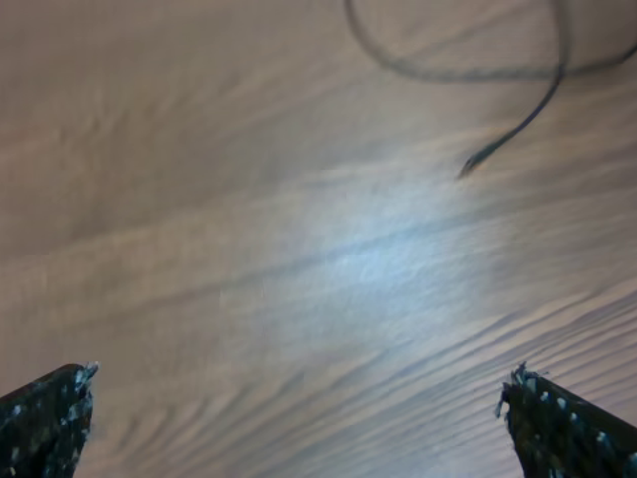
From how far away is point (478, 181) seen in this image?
1.254 ft

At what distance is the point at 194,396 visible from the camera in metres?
0.354

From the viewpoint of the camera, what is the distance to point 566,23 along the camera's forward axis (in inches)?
16.27

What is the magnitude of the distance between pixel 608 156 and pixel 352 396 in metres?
0.303

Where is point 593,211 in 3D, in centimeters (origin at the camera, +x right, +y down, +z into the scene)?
(23.3, -2.3, 37.0)

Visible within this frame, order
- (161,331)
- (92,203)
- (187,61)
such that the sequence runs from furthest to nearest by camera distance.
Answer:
(187,61) > (92,203) > (161,331)

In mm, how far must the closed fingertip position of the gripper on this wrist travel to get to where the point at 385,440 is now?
278

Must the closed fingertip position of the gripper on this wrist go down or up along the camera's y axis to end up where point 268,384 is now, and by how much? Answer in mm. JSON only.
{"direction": "down", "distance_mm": 85}

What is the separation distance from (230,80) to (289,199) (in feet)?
0.458

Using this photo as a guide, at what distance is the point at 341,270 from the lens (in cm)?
37.1

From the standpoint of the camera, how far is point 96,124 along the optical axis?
420 mm

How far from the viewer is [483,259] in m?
0.366

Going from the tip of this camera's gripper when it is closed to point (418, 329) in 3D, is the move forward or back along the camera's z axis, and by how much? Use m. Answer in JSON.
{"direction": "forward", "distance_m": 0.261}

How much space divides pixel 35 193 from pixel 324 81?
300mm

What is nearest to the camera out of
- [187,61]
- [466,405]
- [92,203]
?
[466,405]

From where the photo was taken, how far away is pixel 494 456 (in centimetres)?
33.1

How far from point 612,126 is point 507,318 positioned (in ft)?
0.649

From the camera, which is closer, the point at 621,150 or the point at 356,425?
the point at 356,425

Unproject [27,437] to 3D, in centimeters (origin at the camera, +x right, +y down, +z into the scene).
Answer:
(-5.1, 3.4, 7.2)

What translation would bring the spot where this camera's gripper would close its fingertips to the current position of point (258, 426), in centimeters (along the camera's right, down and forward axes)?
(-4.5, 11.8, 25.0)

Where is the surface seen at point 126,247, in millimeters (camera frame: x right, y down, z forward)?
(-175, 8, 387)

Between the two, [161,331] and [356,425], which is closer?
[356,425]

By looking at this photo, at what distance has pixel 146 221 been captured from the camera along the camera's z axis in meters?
0.392

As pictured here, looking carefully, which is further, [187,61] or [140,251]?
[187,61]

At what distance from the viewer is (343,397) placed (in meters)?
0.347

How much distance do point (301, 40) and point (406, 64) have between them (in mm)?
106

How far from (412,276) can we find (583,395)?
0.158 meters
